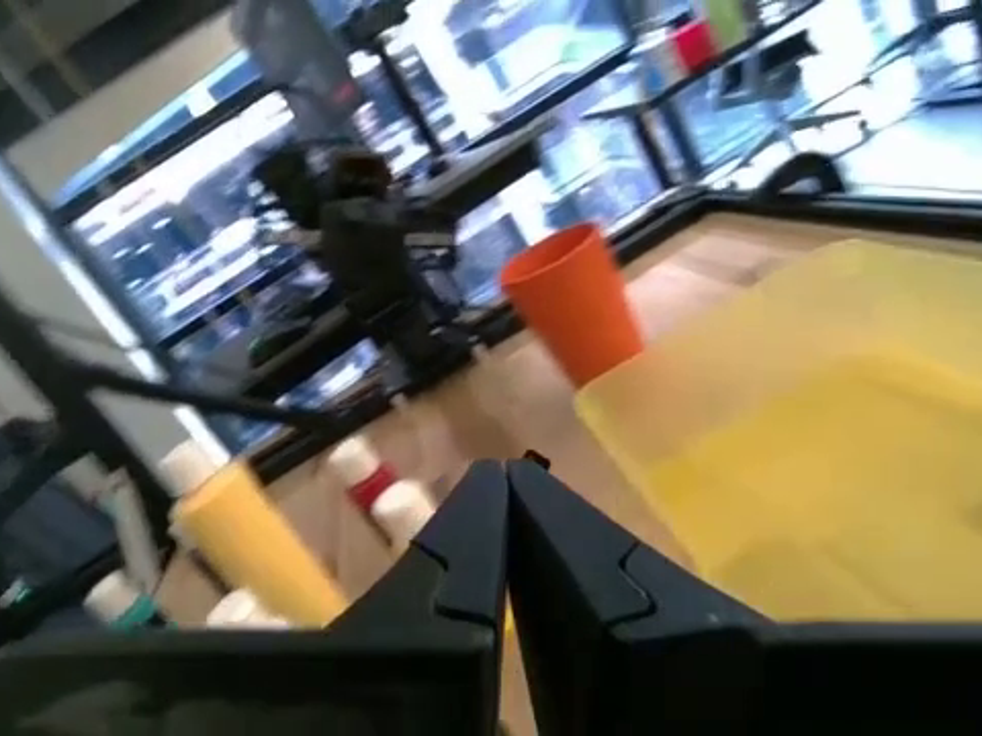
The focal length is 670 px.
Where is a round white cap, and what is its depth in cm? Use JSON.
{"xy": [402, 508], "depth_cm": 32.7}
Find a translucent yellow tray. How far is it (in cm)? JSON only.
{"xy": [841, 430], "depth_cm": 35.1}
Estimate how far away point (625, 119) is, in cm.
253.5
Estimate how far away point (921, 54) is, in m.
3.407
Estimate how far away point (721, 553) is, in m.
0.325
